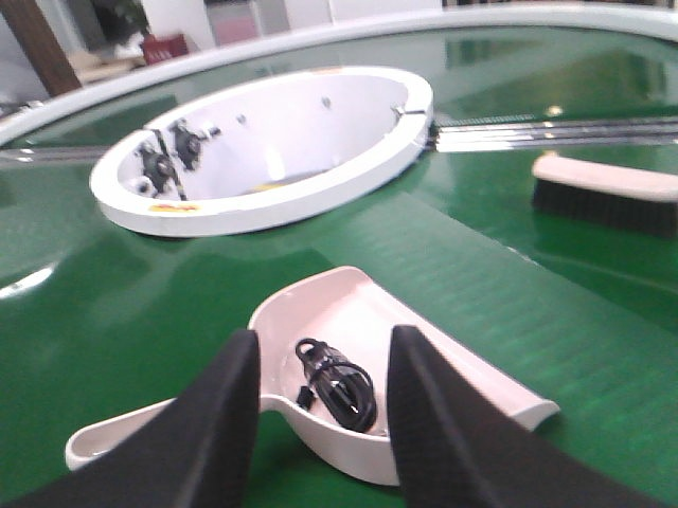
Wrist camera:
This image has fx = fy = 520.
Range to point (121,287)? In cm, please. ~62.0 cm.
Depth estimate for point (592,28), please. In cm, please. ~118.7 cm.
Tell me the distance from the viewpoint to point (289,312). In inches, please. ~18.8 in.
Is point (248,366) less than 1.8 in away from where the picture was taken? No.
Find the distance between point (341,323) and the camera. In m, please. ~0.489 m.
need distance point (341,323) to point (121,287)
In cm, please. ~28.8 cm.
